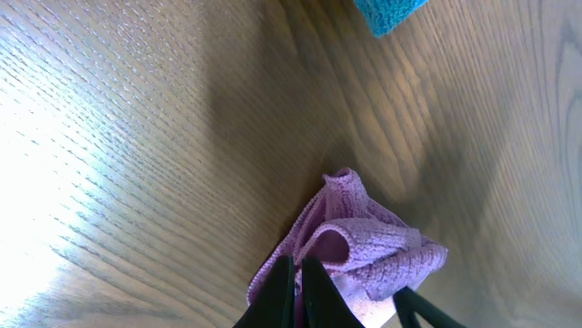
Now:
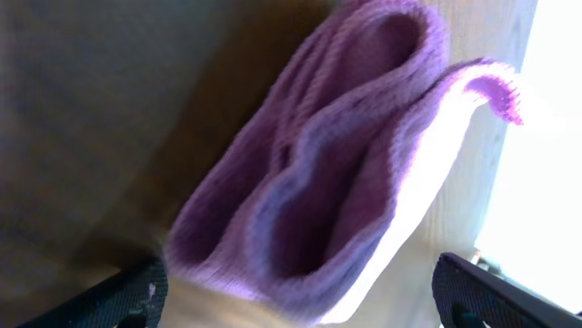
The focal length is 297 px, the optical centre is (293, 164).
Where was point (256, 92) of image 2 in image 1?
[283, 228]
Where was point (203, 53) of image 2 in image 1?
[256, 221]
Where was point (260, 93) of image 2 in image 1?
[285, 228]
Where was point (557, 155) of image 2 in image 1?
out of view
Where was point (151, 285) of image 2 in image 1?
on the gripper
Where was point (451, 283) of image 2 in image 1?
on the gripper
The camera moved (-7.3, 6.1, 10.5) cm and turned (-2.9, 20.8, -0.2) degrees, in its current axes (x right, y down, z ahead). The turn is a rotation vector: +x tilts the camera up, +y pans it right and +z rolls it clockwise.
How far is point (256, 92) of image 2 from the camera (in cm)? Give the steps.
Match in image 1: (283, 228)
Lens distortion: small
Corrected for the turn = (283, 228) rotated by (2.9, -20.8, 0.2) degrees = (169, 217)
Shift in y = 217 - 92 = 125 px
Pixels from centre = 217 - 164 = 53 px
Depth = (focal length × move down - pixels from centre × move ahead) / shift = (297 × 6.1 - 53 × 10.5) / 125 = (1811.7 - 556.5) / 125 = 1255.2 / 125 = 10.0 cm
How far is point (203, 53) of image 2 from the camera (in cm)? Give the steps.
Match in image 1: (256, 221)
Lens distortion: small
Corrected for the turn = (256, 221) rotated by (2.9, -20.8, 0.2) degrees = (136, 211)
Shift in y = 211 - 53 = 158 px
Pixels from centre = 211 - 164 = 47 px
Depth = (focal length × move down - pixels from centre × move ahead) / shift = (297 × 6.1 - 47 × 10.5) / 158 = (1811.7 - 493.5) / 158 = 1318.2 / 158 = 8.3 cm
